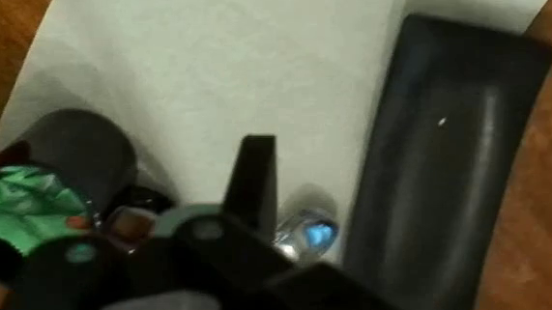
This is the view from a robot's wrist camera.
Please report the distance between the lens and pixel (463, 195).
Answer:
0.479 meters.
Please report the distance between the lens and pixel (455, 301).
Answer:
0.507 meters.
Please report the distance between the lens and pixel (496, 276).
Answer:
0.520 meters.
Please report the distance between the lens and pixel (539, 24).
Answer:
0.450 meters.
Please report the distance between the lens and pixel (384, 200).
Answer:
0.485 meters.
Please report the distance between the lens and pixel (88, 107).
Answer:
0.482 meters.
